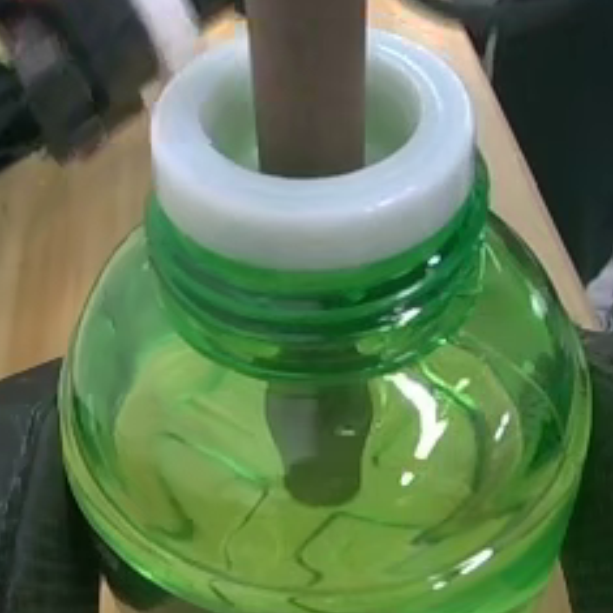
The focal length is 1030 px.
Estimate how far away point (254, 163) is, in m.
0.071
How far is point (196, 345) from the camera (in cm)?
7.2
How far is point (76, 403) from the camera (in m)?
0.078
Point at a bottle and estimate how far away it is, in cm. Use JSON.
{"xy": [324, 376], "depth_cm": 7.0}
